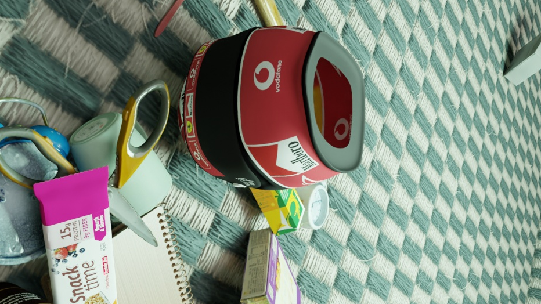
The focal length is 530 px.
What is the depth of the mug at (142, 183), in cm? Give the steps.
Edges: (78, 127), (168, 194)
Real size ≈ 12.9 cm
Size in pixels = √((168 − 78)² + (194 − 127)²) = 112 px
Distance = focal length × real size ÷ size in pixels = 530 × 12.9 ÷ 112 = 61.0 cm
